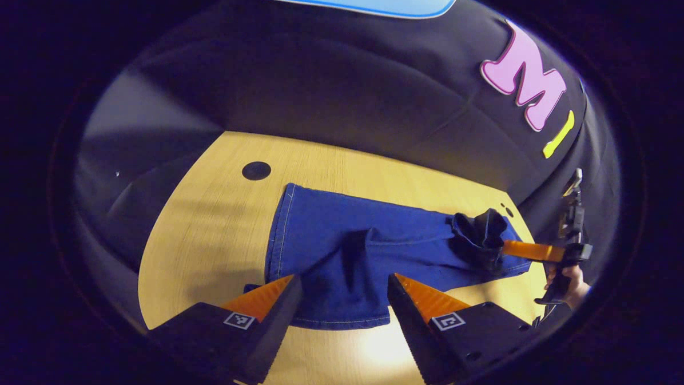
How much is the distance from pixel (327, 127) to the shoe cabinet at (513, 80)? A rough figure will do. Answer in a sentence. I can't tell, because I don't see any shoe cabinet.
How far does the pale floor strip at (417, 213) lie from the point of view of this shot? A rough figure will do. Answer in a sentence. I can't find the pale floor strip in this picture.
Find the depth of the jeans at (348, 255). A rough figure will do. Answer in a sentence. The jeans at (348, 255) sits about 23 centimetres away.
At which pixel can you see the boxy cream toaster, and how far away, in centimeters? I can't see the boxy cream toaster here.
